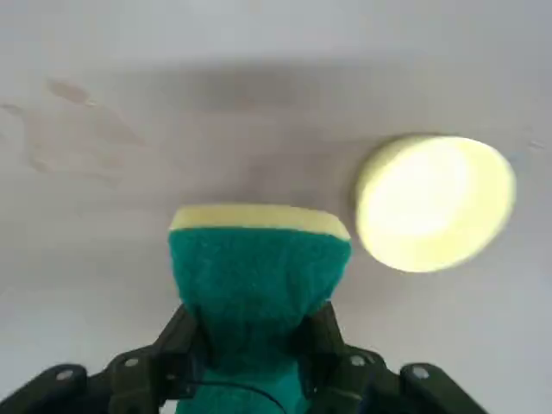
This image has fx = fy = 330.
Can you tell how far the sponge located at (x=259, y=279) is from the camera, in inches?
I'd say 4.6 inches.
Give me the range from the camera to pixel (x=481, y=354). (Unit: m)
The camera is 0.421 metres from pixel (x=481, y=354).
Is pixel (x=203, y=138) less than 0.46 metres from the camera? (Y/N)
Y
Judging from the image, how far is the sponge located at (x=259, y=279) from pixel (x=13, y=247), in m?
Best guess: 0.289 metres.
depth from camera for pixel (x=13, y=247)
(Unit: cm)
Somewhere near 29.3 centimetres.
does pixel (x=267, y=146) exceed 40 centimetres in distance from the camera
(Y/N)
N
